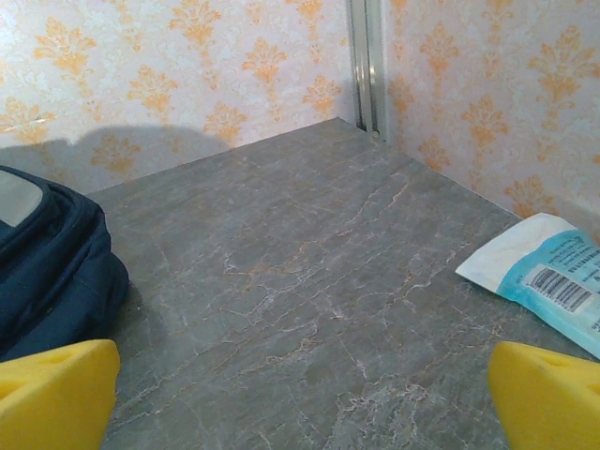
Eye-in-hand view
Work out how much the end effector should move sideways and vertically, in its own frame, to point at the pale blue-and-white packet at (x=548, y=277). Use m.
It's 0.142 m to the right and 0.048 m down in the gripper's frame.
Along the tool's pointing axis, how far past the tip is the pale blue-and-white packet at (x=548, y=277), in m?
Looks like 0.107 m.
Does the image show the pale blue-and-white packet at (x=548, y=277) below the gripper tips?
No.
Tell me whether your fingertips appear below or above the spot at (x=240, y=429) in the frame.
In the frame, the fingertips are above the spot at (x=240, y=429).
